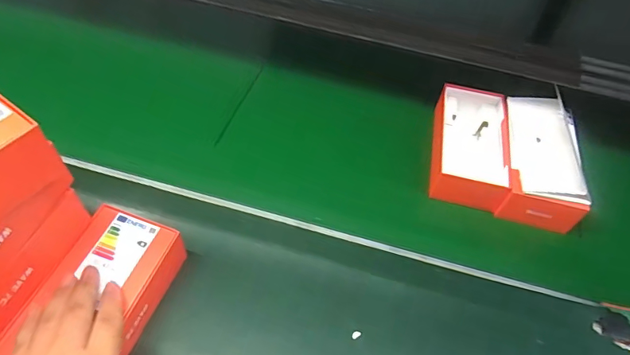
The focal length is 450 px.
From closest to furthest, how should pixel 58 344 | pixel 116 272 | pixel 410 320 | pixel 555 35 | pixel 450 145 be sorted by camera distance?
1. pixel 58 344
2. pixel 116 272
3. pixel 410 320
4. pixel 450 145
5. pixel 555 35

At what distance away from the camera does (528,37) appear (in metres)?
1.282

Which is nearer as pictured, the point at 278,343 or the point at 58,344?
the point at 58,344

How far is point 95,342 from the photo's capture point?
36.5 centimetres

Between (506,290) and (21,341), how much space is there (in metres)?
0.483

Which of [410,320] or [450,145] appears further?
[450,145]

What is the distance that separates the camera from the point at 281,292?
497 millimetres

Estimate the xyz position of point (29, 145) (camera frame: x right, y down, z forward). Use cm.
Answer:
(-20.7, -2.3, 32.4)

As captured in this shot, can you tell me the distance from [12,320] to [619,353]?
607 millimetres

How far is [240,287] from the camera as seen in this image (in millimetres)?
496

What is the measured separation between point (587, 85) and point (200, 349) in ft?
2.514

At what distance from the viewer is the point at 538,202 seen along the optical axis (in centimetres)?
54.4

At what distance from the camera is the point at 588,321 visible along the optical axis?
49.7cm

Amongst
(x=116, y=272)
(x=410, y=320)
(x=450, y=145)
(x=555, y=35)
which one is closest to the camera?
(x=116, y=272)

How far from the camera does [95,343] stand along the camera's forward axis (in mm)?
364

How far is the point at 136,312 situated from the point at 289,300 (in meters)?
0.158

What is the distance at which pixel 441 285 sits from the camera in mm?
507

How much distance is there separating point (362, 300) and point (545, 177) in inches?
10.63

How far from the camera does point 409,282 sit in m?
0.500

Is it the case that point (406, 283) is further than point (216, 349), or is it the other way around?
point (406, 283)

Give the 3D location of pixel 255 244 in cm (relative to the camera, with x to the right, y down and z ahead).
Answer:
(-7.0, 7.9, 52.8)

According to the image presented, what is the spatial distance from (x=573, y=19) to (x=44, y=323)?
1.378 metres

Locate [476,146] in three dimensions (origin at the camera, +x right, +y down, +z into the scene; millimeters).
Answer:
(215, -41, 596)
